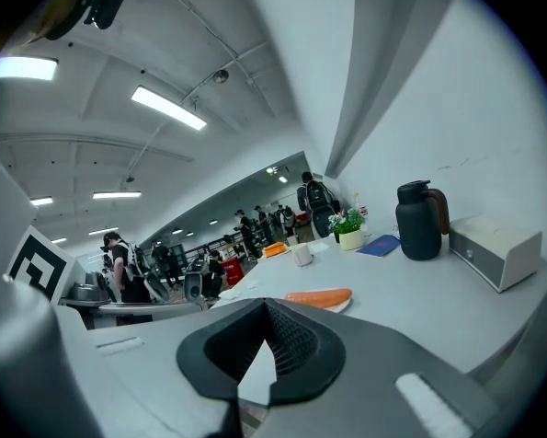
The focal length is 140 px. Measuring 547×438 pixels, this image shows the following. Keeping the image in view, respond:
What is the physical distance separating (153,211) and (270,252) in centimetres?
441.2

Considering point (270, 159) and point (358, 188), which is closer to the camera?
point (358, 188)

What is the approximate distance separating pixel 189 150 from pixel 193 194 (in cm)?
112.6

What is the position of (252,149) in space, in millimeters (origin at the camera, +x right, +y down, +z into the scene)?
(-455, -1544, 2889)

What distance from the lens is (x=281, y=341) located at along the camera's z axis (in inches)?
2.98

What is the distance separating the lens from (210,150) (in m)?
3.084

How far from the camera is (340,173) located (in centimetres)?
192.4

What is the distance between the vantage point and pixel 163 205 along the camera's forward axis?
11.160ft

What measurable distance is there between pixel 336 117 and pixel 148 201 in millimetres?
5072

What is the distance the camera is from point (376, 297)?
25.9 cm

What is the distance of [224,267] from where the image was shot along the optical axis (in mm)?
2597

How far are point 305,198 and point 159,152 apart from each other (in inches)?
125.09

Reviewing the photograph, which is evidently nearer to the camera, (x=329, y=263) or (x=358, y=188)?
(x=329, y=263)

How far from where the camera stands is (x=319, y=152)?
2075 millimetres

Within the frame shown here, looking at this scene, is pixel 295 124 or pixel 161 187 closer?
pixel 295 124

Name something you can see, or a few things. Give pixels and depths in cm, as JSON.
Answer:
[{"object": "carrot", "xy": [317, 297], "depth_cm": 29.3}]

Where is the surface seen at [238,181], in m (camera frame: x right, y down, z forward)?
(-0.783, -0.848, 3.031)

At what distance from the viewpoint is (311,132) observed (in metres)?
1.987
